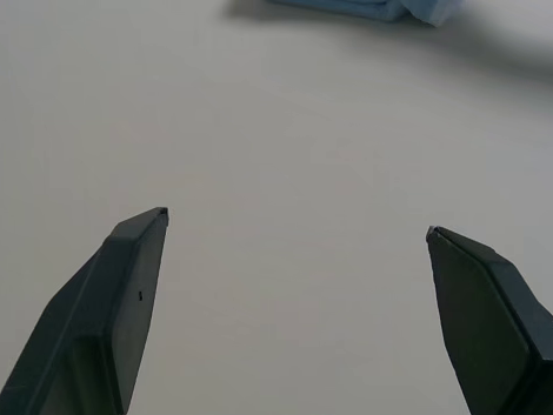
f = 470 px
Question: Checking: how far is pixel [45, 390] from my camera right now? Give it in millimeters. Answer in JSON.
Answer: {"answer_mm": 67}

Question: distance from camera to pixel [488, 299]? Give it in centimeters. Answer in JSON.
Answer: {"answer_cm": 9.3}

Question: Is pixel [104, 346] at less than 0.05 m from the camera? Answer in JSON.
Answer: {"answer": false}

